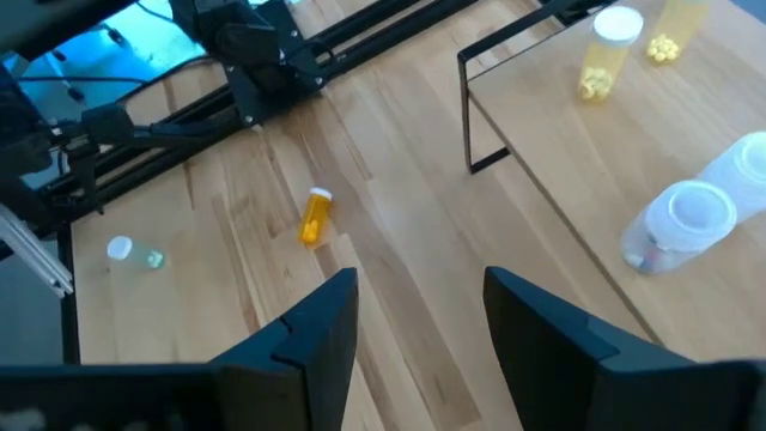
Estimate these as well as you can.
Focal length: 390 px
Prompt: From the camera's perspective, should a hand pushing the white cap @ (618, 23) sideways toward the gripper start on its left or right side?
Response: right

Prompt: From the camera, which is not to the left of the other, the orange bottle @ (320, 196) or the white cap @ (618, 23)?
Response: the white cap

